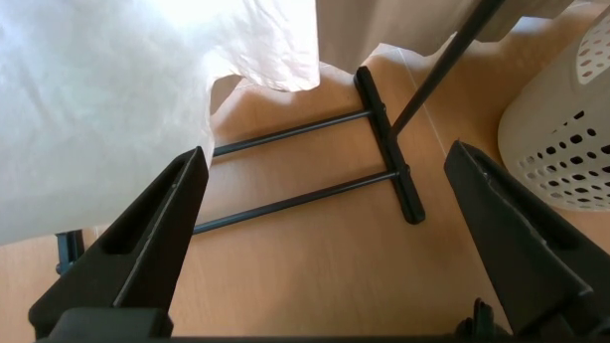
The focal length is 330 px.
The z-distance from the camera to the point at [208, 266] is 70 cm.
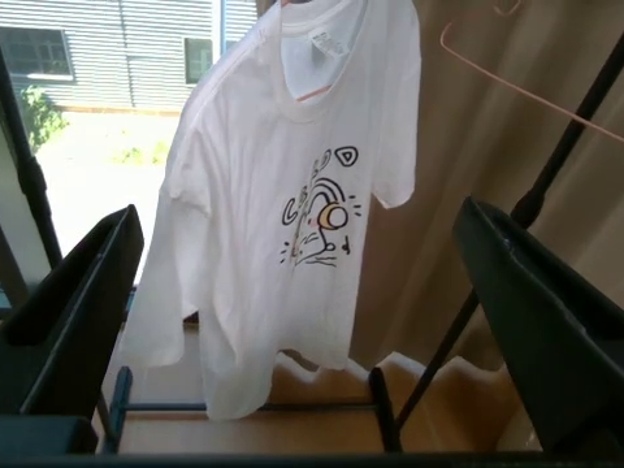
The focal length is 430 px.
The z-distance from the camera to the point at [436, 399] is 132 cm.
